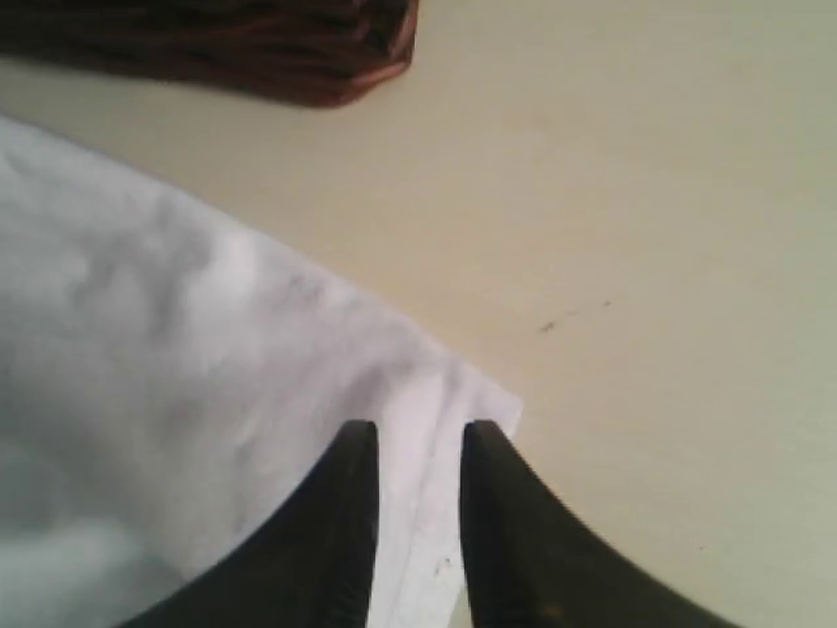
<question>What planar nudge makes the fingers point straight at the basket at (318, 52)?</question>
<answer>left by 2.5cm, then up by 7.1cm</answer>
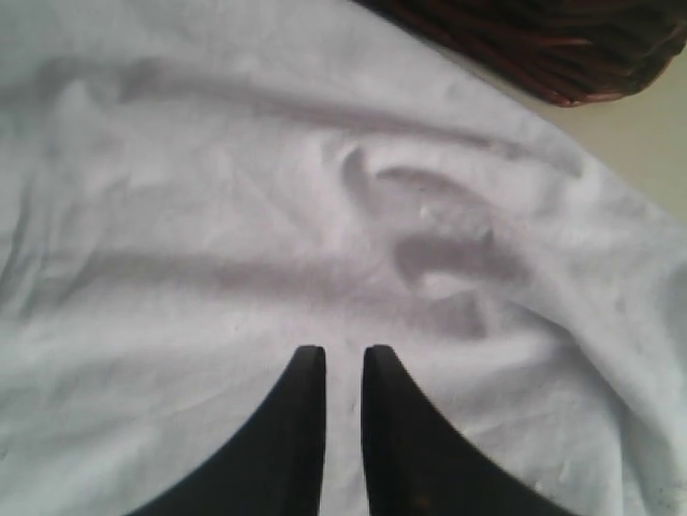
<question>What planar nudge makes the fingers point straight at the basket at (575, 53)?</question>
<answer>right by 9.1cm, then up by 6.7cm</answer>
